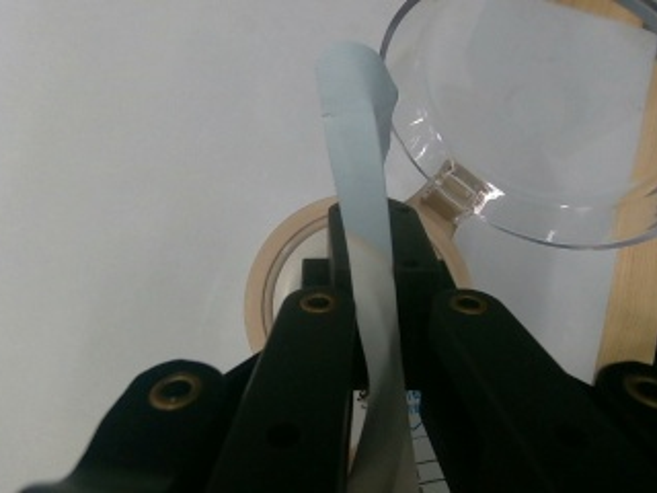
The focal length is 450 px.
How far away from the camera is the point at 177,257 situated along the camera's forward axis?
24.8 cm

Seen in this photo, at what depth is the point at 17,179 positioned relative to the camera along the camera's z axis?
0.25 m

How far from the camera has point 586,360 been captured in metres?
0.24

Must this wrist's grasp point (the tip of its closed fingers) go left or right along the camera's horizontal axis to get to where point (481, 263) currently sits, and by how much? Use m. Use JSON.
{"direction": "right", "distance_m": 0.074}

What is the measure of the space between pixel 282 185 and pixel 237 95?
0.200 feet

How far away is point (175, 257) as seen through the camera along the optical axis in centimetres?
24.8

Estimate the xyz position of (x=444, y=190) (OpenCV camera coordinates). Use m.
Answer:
(0.038, -0.018, 0.144)

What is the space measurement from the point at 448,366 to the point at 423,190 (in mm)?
99

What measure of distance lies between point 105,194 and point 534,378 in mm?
251

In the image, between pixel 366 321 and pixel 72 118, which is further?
pixel 72 118

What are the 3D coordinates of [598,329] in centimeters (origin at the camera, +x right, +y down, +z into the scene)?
(15.2, 4.7, 24.6)

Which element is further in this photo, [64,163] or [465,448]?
[64,163]

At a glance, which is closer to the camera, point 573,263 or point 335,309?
point 335,309

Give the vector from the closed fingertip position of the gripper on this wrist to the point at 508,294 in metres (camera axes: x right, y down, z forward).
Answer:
(0.089, 0.025, 0.136)

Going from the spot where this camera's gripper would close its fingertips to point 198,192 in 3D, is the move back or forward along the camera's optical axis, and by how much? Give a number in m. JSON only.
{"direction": "forward", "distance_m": 0.142}

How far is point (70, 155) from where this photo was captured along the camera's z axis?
25.6cm

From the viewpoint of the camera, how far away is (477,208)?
14.1cm

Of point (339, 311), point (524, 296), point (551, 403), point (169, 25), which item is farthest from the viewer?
point (169, 25)

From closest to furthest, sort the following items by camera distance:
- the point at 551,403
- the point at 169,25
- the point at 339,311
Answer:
the point at 551,403 < the point at 339,311 < the point at 169,25

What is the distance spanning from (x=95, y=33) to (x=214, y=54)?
0.07m

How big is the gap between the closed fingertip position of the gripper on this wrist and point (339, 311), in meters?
0.04

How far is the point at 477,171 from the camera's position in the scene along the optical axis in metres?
0.14

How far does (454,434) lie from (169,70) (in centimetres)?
26.2

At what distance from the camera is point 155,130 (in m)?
0.26

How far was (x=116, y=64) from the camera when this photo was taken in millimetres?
264

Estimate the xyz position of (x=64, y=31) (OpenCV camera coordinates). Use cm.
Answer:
(-15.7, -12.8, 26.7)

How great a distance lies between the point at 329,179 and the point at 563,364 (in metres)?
0.17
